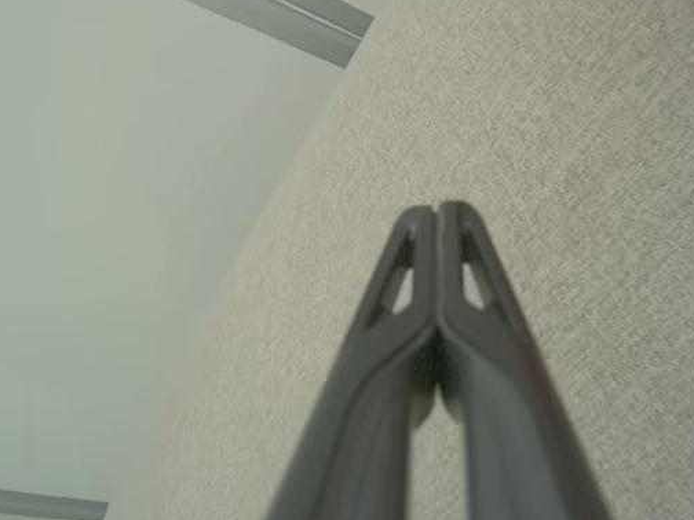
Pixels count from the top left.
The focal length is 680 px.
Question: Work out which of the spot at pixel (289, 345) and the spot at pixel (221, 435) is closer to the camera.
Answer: The spot at pixel (289, 345)

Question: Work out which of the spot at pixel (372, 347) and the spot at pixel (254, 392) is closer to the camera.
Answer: The spot at pixel (372, 347)

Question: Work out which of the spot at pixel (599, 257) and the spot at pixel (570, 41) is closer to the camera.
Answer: The spot at pixel (599, 257)

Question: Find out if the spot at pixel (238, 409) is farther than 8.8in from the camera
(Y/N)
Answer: Y

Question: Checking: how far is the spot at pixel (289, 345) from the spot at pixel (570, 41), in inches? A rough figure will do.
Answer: Approx. 8in

